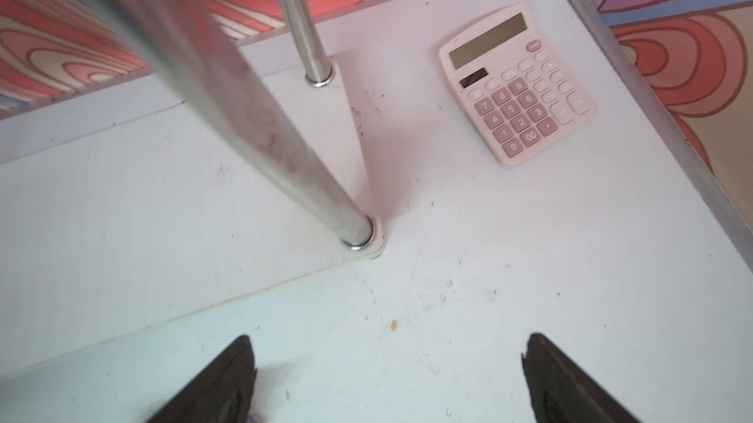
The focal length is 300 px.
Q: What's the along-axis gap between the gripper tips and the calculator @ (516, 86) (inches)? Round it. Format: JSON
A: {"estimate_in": 11}
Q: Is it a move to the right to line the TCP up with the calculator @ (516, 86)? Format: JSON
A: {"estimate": true}
